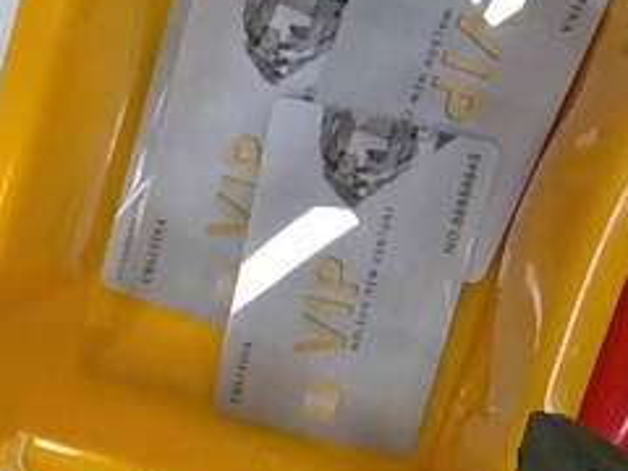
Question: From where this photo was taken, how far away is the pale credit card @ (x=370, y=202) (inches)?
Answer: 9.7

